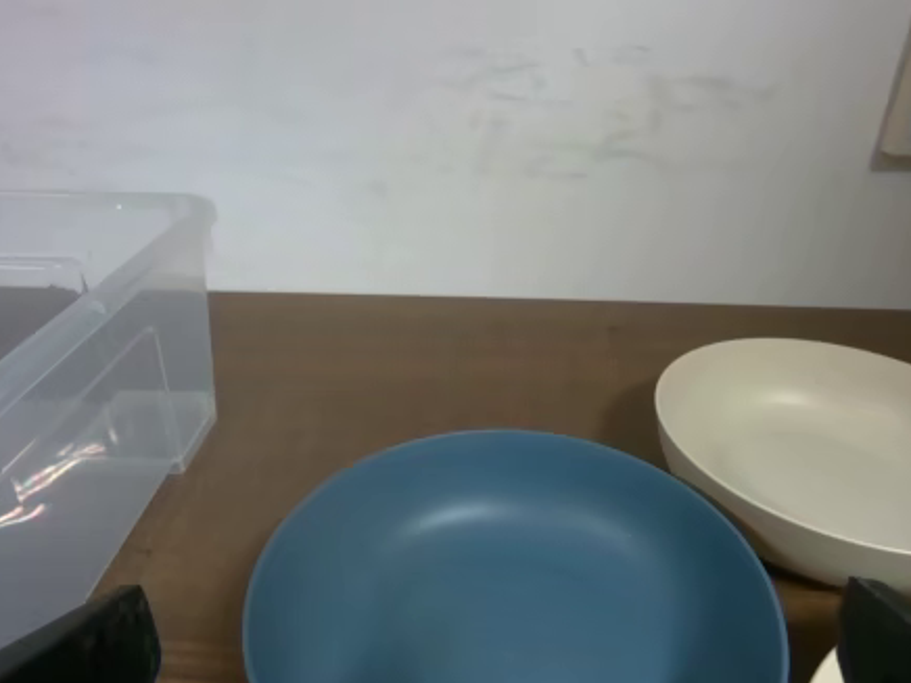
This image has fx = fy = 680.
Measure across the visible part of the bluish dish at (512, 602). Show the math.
Actual span ~ 19.9 cm
Edges: (249, 591), (772, 591)
Span in pixels = 772 - 249 = 523 px
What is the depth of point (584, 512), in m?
0.341
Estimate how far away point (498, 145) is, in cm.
57.3
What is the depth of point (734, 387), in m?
0.449
